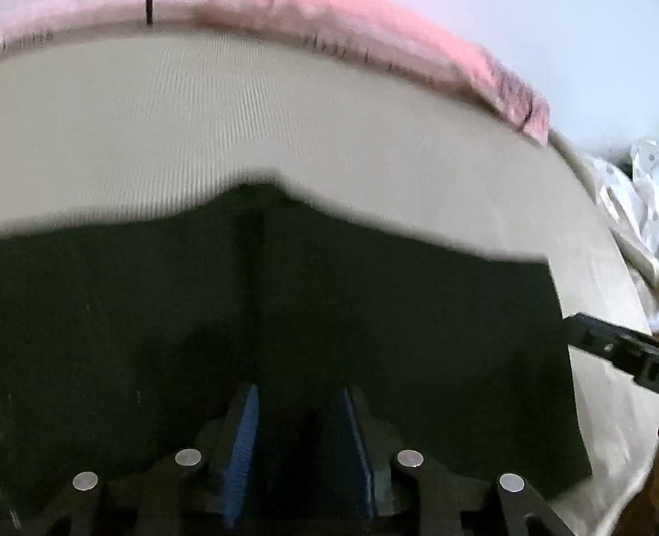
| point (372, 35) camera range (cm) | 35.0 |
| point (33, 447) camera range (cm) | 9.1 |
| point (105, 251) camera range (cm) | 14.8 |
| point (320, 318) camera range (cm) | 17.9 |
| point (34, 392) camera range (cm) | 10.3 |
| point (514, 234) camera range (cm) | 31.7 |
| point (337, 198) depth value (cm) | 24.1 |
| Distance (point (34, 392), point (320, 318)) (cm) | 14.7 |
